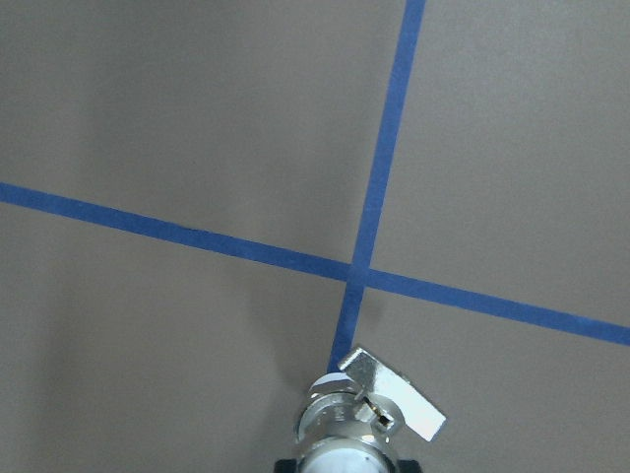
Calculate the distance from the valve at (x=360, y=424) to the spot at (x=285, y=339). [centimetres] I'd say 8.3 centimetres.
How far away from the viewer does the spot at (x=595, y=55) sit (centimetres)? It's 24.2 centimetres away.
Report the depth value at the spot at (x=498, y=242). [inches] Maybe 9.7 inches.
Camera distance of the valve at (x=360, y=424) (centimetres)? Roughly 17.3 centimetres.
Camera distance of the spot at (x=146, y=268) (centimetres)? The spot at (x=146, y=268) sits about 24.5 centimetres away.
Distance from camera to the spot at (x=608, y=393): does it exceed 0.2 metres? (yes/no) yes
